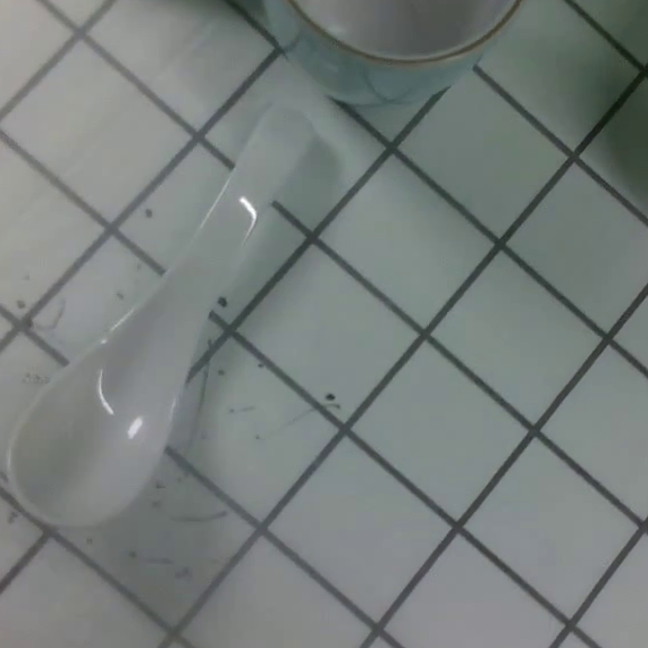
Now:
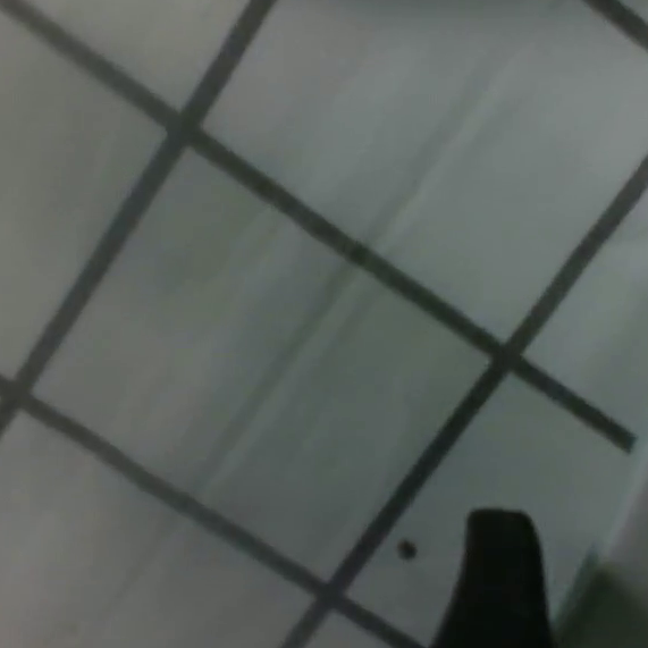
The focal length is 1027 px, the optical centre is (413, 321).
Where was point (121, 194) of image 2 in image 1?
[49, 49]
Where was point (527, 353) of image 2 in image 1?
[208, 132]
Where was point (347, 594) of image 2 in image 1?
[121, 226]
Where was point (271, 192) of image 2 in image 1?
[110, 56]
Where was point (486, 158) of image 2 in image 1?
[197, 56]
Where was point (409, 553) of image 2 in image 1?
[150, 211]
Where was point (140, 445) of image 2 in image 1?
[38, 150]
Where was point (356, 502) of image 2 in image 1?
[129, 186]
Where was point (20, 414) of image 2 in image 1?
out of view
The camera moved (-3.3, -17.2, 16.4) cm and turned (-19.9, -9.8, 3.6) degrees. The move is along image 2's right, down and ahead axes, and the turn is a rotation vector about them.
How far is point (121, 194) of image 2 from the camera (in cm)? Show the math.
In image 1: (49, 49)
Lens distortion: small
With the camera's turn undone = (49, 49) rotated by (19.9, 9.8, -3.6) degrees = (166, -342)
Disparity in y = -342 - 194 = -536 px
Pixels from centre = -342 - 321 = -663 px
Depth = (focal length × move down - pixels from centre × move ahead) / disparity = (1027 × (-17.2) - (-663) × 16.4) / (-536) = (-17664.4 - (-10873.2)) / (-536) = -6791.2 / (-536) = 12.7 cm
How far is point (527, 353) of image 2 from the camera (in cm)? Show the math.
In image 1: (208, 132)
Lens distortion: small
With the camera's turn undone = (208, 132) rotated by (19.9, 9.8, -3.6) degrees = (348, -261)
Disparity in y = -261 - 353 = -614 px
Pixels from centre = -261 - 321 = -582 px
Depth = (focal length × move down - pixels from centre × move ahead) / disparity = (1027 × (-17.2) - (-582) × 16.4) / (-614) = (-17664.4 - (-9544.8)) / (-614) = -8119.6 / (-614) = 13.2 cm
